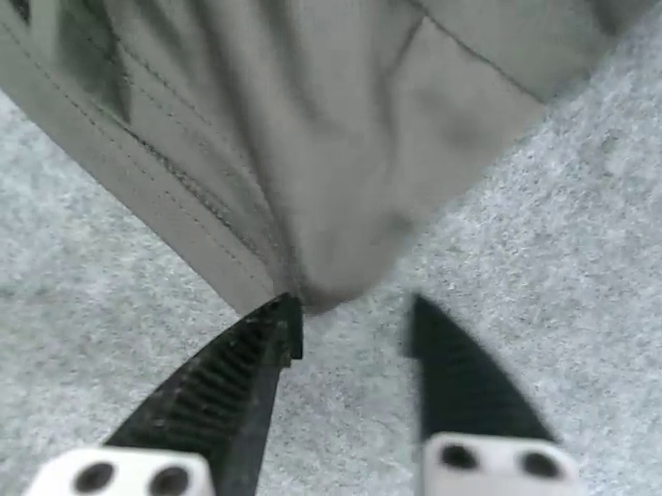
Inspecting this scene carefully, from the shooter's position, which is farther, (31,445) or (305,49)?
(31,445)

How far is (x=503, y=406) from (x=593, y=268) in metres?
0.110

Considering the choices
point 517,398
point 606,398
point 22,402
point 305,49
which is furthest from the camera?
point 606,398

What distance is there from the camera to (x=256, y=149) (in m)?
0.136

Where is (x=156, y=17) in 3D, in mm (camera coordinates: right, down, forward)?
(-42, -56, 117)

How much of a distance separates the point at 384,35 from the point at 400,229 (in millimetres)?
59

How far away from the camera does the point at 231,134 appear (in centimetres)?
13.4

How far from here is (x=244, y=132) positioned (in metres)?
0.134

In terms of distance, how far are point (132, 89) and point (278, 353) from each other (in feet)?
0.260

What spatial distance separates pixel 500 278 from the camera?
16.7 centimetres

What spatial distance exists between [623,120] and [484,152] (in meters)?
0.048

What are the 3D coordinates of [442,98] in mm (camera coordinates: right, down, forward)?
(35, -42, 139)

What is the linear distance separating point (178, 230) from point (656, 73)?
15.8cm

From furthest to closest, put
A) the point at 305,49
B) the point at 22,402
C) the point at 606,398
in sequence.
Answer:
the point at 606,398, the point at 22,402, the point at 305,49

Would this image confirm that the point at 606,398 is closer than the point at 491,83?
No

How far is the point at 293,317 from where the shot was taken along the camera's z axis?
12.9cm

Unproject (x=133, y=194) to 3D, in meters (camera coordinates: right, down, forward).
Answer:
(-0.055, -0.013, 0.135)

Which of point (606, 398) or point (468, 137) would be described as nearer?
point (468, 137)

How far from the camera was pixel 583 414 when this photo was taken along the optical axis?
0.671ft

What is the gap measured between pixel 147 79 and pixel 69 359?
9.5 cm

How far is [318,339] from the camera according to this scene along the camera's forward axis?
0.167m

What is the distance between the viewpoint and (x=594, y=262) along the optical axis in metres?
0.173

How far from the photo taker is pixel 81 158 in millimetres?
129
